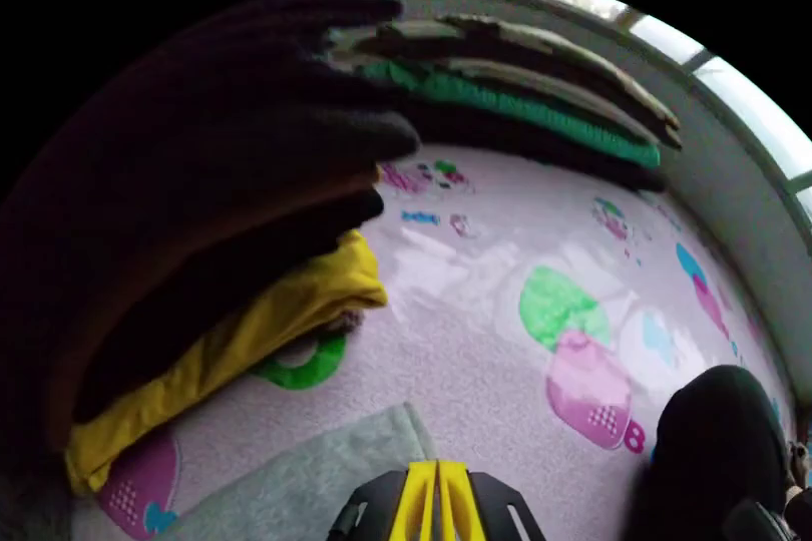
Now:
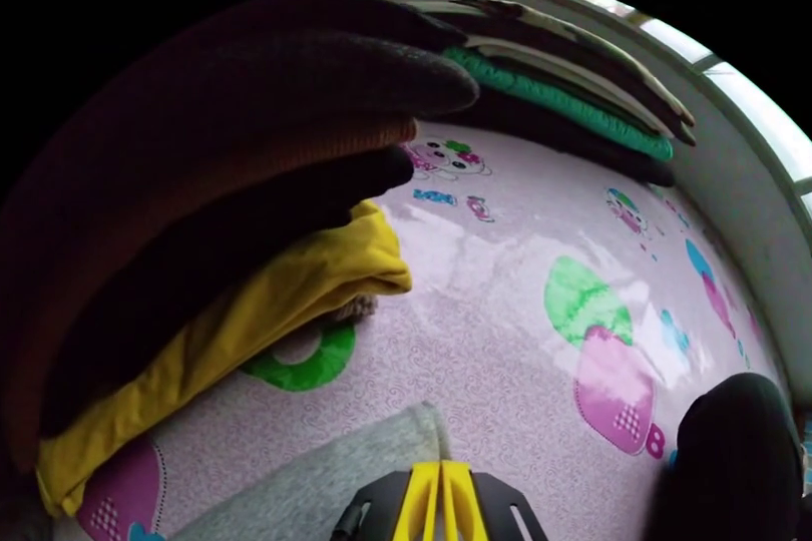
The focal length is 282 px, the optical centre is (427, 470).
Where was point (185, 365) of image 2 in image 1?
[204, 366]
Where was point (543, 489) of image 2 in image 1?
[515, 478]
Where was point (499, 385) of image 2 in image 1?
[473, 384]
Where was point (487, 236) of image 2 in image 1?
[467, 252]
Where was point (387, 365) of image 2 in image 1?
[372, 367]
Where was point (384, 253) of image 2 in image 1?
[364, 276]
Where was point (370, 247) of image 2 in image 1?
[352, 272]
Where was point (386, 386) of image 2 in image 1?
[371, 385]
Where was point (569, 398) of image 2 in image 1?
[541, 395]
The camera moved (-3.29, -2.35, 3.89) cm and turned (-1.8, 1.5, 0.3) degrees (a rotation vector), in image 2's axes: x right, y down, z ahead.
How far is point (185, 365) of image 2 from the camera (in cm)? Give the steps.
In image 1: (204, 366)
Lens distortion: too large to triangulate
Estimated depth ≈ 17.3 cm
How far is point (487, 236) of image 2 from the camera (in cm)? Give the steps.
In image 1: (467, 252)
Lens distortion: too large to triangulate
Estimated depth ≈ 30.0 cm
